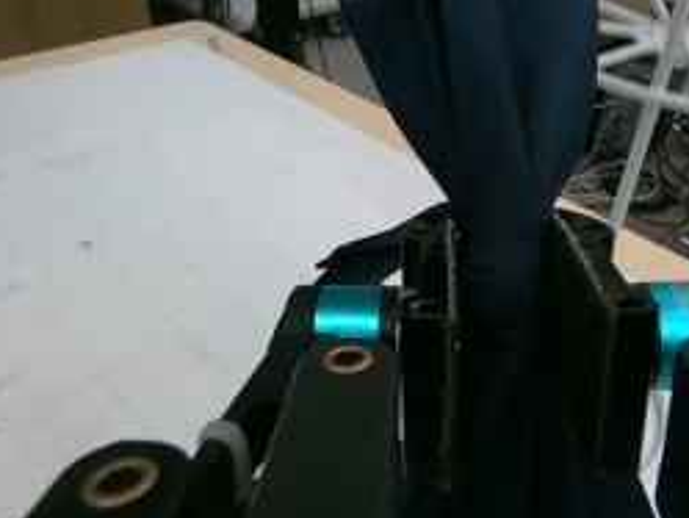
<question>Taking 4.5 centimetres as the threshold, is the spot at (449,164) beyond it from the camera?</question>
<answer>Yes</answer>
<question>Could you check which is nearer to the camera, the spot at (601,439) or the spot at (546,90)? Tell me briefly.</question>
<answer>Going with the spot at (601,439).</answer>
<question>Do you think the spot at (280,117) or the spot at (26,1) is closer to the camera? Tell me briefly.</question>
<answer>It's the spot at (280,117).</answer>
